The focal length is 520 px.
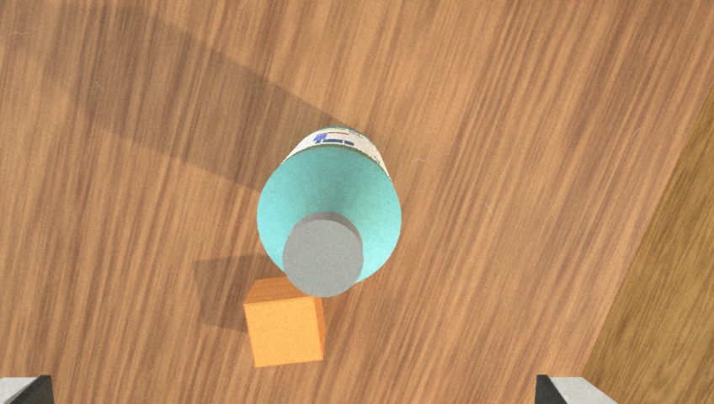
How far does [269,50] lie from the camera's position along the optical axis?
1.166ft

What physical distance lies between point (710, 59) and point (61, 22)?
44.7cm

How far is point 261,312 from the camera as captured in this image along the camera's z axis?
0.35 meters

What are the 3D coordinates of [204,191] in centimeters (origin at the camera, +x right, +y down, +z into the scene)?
(-11.1, -0.8, 37.6)

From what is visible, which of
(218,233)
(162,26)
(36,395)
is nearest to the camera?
(36,395)

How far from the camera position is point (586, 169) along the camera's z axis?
1.235 ft

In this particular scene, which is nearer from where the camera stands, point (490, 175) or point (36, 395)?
point (36, 395)

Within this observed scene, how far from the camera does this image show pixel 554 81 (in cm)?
36.2

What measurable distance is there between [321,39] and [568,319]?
0.924 ft

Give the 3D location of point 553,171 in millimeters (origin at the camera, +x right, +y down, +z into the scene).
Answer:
(143, -22, 376)

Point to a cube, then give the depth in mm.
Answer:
[284, 323], 349 mm

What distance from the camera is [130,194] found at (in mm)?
376

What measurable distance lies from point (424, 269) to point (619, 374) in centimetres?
56.9

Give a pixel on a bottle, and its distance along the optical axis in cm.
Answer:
(324, 235), 18.8 cm

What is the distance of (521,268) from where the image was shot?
392 millimetres

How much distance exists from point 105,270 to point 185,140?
0.12 metres

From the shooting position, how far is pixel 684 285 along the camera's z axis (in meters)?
0.71

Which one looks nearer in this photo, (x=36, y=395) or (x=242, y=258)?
(x=36, y=395)

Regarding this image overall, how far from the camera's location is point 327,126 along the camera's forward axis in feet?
1.21
